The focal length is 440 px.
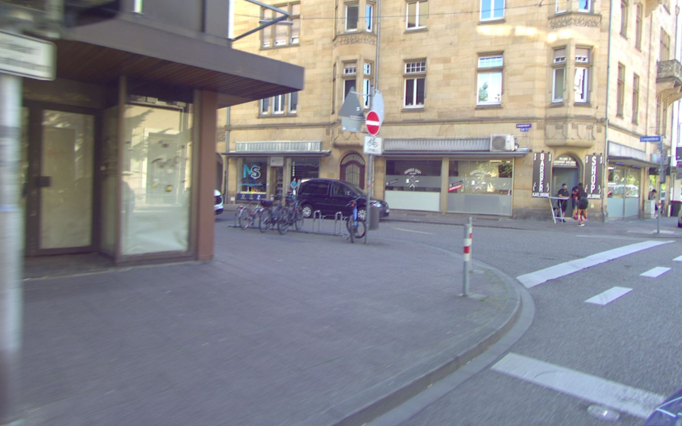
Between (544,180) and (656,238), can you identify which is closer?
(656,238)

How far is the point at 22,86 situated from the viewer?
20.2 ft

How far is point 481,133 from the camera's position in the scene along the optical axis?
21454 millimetres

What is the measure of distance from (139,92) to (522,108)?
18.5 metres

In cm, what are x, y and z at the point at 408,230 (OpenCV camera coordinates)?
(221, 54, 1499)

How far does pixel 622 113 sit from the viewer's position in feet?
74.5

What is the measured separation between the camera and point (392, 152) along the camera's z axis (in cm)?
2261

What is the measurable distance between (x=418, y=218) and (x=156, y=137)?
15.1m

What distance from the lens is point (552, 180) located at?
2097 cm

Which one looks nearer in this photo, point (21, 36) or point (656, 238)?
point (21, 36)

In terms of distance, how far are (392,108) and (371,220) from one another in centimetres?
708

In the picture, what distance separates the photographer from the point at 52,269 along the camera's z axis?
19.4ft

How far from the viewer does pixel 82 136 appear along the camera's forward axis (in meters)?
6.80

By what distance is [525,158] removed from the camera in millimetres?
20896

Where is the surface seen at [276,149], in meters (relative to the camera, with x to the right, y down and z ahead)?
(-3.60, -3.38, 24.41)

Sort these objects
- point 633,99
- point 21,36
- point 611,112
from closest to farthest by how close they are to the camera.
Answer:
point 21,36 < point 611,112 < point 633,99

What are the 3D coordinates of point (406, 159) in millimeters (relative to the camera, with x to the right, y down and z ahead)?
(4009, -3210, 27515)

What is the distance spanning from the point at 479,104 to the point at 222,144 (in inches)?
593

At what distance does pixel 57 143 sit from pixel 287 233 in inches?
258

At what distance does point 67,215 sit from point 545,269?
27.7 ft

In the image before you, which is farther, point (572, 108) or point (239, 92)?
point (572, 108)

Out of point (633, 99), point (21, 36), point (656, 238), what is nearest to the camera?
point (21, 36)

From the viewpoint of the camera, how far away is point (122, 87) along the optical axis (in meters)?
6.23
